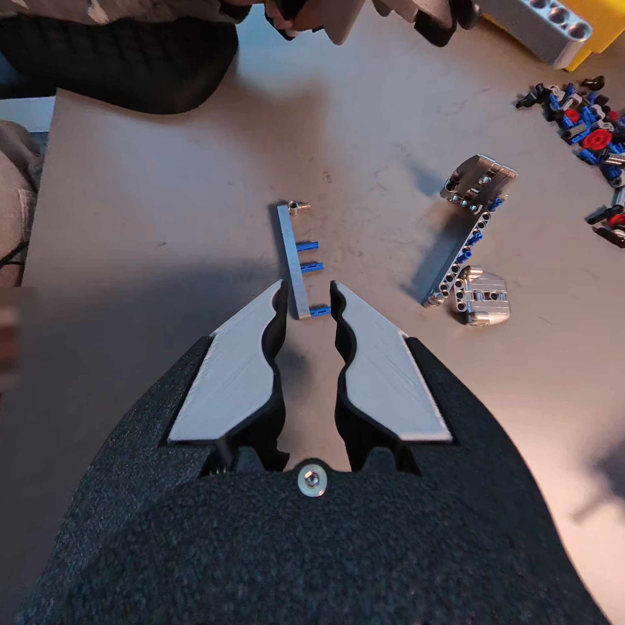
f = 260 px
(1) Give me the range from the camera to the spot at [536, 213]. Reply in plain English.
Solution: 20.4 cm or so.
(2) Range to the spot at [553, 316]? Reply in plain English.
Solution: Its depth is about 18.6 cm.
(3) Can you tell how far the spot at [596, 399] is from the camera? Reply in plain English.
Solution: 17.3 cm from the camera.
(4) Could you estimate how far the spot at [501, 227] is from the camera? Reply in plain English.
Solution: Approximately 20.1 cm.
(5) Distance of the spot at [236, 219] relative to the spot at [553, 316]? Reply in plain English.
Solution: Approximately 23.8 cm.
